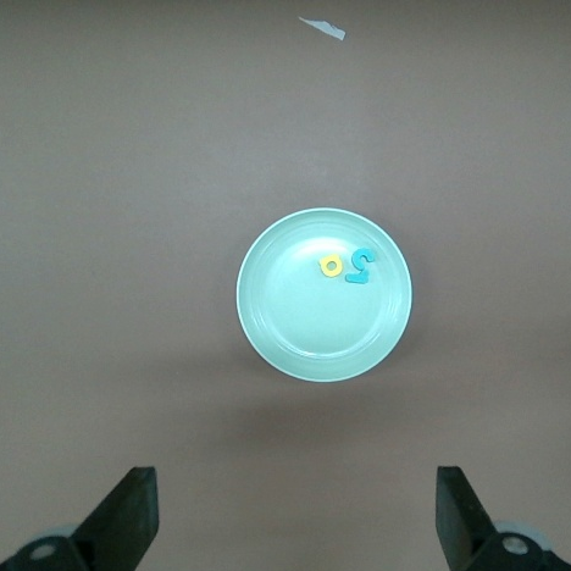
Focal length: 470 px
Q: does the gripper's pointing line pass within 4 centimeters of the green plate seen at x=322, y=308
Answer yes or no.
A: Yes
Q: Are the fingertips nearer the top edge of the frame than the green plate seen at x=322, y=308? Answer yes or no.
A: No
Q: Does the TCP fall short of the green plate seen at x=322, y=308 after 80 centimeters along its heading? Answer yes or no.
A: No
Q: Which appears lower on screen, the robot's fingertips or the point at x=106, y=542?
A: The point at x=106, y=542
